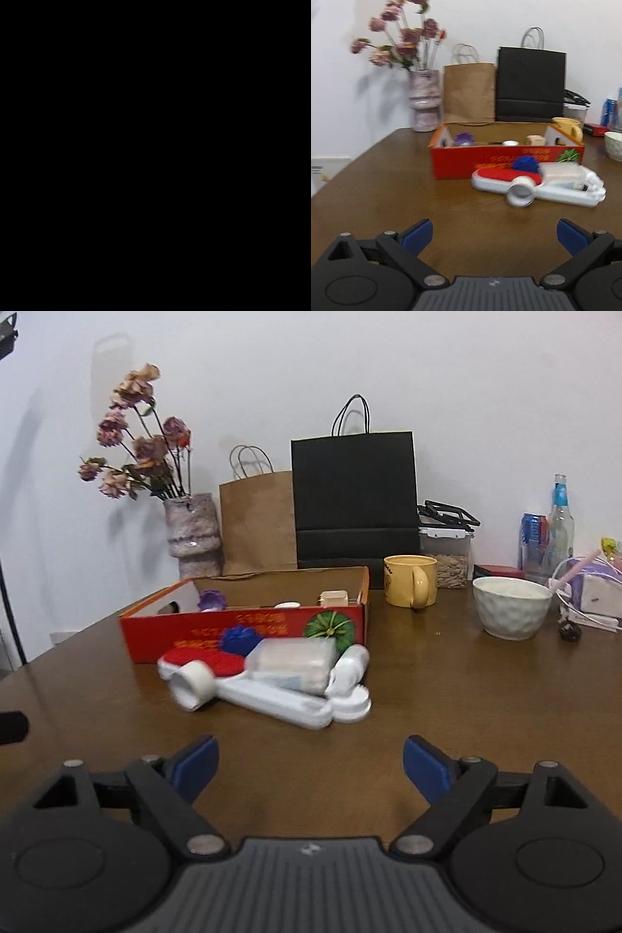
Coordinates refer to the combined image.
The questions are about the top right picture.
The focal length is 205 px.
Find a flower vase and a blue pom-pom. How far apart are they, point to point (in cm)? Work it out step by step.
Flower vase: pixel (425, 105), depth ≈ 70.4 cm
Blue pom-pom: pixel (525, 163), depth ≈ 39.1 cm
Offset across the image ≈ 39.1 cm
Depth offset = 70.4 - 39.1 = 31.3 cm
Distance = √(offset across the image² + depth offset²) = √(39.1² + 31.3²) = 50.1 cm
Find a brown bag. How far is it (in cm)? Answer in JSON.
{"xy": [469, 92], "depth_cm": 74.0}
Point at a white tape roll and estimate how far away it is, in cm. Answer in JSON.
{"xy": [521, 194], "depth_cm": 33.0}
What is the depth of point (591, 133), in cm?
79.1
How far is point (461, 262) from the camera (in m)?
0.227
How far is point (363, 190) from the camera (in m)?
0.356
